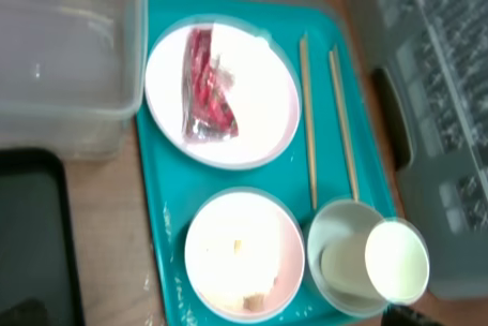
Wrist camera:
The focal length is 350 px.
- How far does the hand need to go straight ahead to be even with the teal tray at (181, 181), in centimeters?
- 27.0 centimeters forward.
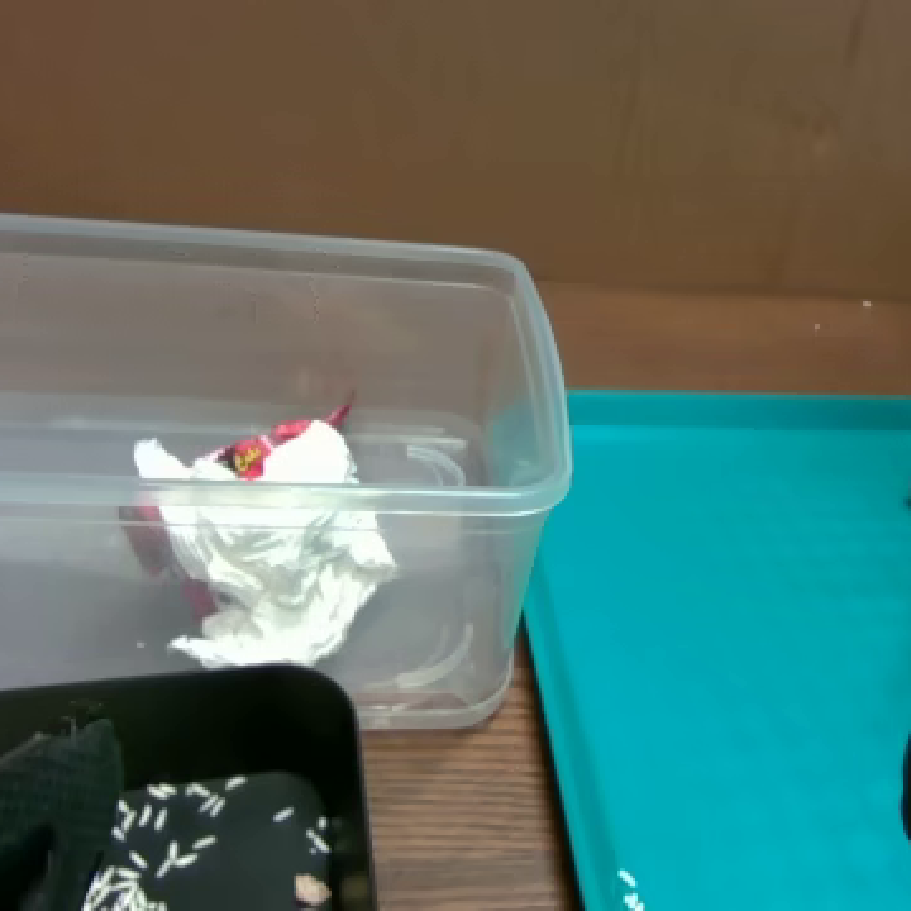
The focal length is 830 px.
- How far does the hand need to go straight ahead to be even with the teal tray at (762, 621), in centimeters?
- 20.8 centimeters forward.
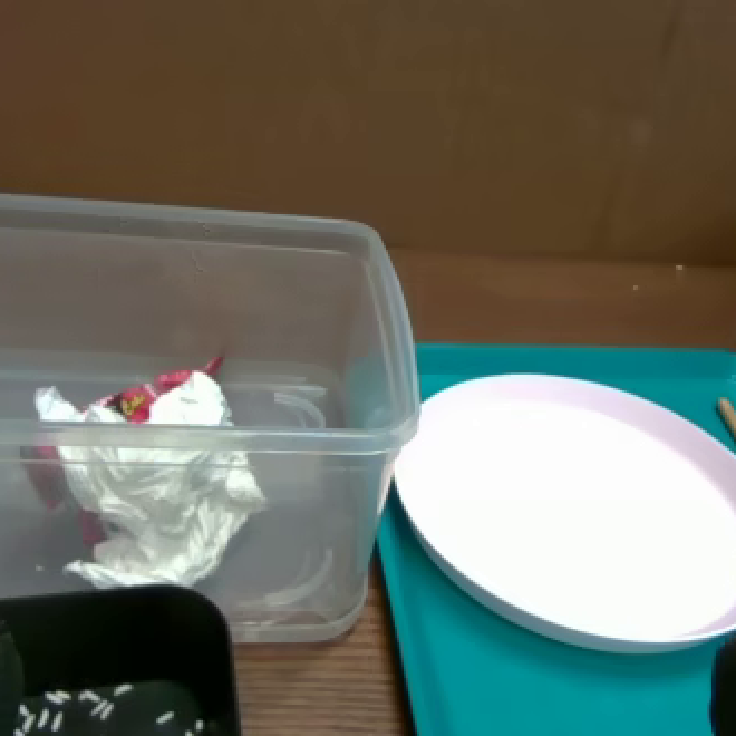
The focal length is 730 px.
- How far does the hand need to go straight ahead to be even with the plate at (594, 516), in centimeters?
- 22.4 centimeters forward.
